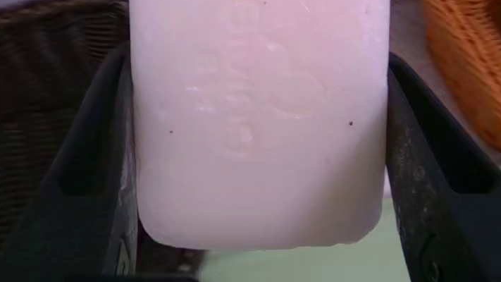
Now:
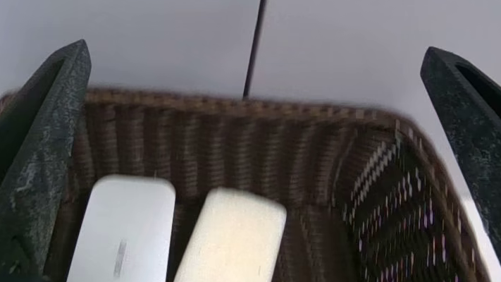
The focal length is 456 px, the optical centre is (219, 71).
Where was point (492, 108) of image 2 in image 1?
on the gripper
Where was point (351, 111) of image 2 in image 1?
[64, 0]
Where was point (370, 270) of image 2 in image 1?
hidden
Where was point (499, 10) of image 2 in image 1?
out of view
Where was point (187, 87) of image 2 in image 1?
out of view
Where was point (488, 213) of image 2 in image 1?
on the gripper
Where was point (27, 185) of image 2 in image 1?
on the gripper
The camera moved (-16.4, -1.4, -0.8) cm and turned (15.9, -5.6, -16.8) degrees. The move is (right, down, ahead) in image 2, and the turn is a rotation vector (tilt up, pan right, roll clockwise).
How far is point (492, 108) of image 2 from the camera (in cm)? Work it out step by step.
In image 1: it moves with the camera, so can't triangulate
Depth by eye ≈ 9.5 cm
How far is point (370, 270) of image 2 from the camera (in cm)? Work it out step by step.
In image 1: hidden, so can't triangulate
Depth by eye ≈ 32.3 cm
